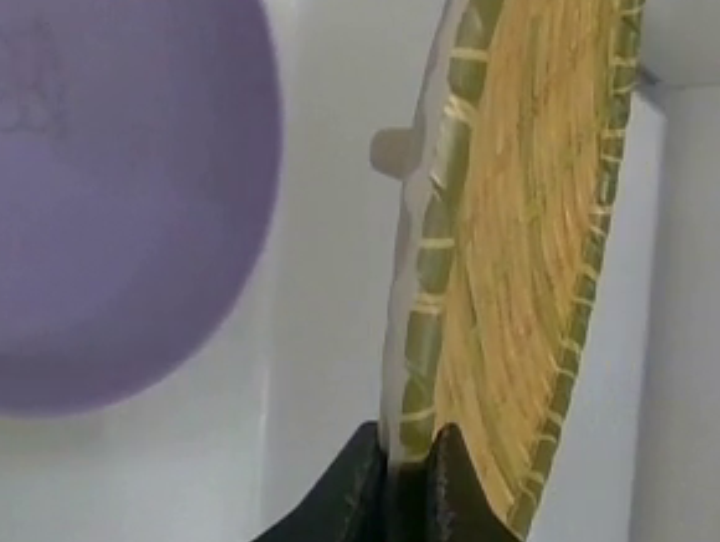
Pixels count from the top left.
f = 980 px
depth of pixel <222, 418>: 41.5 centimeters
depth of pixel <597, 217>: 24.6 centimeters
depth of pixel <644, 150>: 80.0 centimeters
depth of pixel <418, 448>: 13.0 centimeters
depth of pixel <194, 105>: 37.2 centimeters
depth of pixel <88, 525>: 36.2 centimeters
